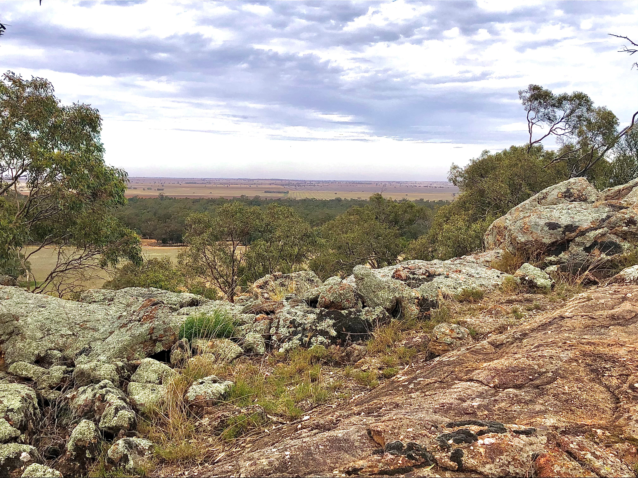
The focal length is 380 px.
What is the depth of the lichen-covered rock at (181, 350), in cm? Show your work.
Edge pixels: (179, 340), (179, 367)
True size ≈ 34.6 cm
Apparent size = 367 - 340 = 27 px
Depth = focal length × true size / apparent size = 380 × 34.6 / 27 = 487.0 cm
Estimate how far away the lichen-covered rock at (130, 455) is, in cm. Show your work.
Edge pixels: (107, 453), (152, 453)
True size ≈ 35.6 cm
Apparent size = 152 - 107 = 45 px
Depth = focal length × true size / apparent size = 380 × 35.6 / 45 = 300.6 cm
